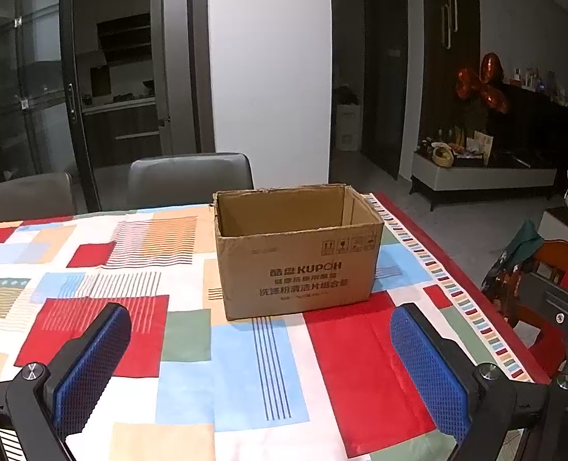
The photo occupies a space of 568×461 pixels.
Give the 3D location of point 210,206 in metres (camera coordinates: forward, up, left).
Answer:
(0.801, 0.061, 0.191)

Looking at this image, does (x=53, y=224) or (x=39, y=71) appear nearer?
(x=53, y=224)

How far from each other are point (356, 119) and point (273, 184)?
7.801 ft

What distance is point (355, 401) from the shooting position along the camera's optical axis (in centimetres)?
34.6

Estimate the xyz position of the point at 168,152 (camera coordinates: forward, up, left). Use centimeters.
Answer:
(172.4, 45.9, 67.4)

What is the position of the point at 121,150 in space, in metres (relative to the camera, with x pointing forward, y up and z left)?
(3.175, 0.911, 1.847)

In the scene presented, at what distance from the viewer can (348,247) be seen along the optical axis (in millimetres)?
433

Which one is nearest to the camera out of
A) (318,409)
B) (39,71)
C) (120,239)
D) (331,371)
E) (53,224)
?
(318,409)

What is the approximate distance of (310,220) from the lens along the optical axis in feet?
1.865

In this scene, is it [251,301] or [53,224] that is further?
[53,224]

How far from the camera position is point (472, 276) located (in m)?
1.679

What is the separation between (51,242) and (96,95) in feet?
11.473

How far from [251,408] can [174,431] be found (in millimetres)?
98

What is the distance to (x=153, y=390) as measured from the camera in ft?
1.134

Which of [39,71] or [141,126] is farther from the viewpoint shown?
[141,126]

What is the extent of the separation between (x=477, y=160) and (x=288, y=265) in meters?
2.581

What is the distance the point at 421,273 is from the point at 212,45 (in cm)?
130.0

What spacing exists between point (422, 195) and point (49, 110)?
2936 mm

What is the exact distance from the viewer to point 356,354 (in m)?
0.413

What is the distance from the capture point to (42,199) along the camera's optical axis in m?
0.758

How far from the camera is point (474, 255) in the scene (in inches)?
73.40

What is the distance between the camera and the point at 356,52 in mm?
3251

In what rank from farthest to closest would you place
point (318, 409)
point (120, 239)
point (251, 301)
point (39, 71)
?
1. point (39, 71)
2. point (120, 239)
3. point (251, 301)
4. point (318, 409)
